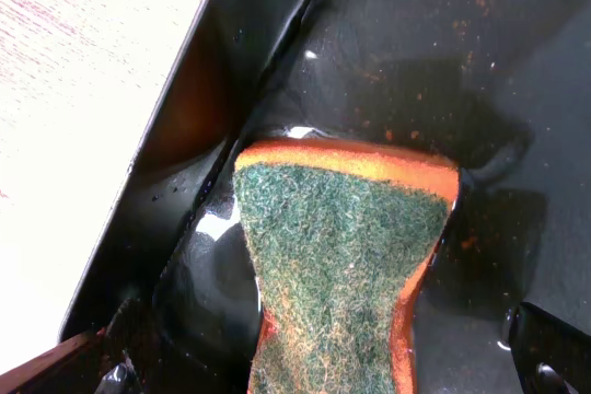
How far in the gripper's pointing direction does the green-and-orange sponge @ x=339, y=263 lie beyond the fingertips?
roughly 0.6 centimetres

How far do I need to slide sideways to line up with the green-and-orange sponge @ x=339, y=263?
0.2 centimetres right

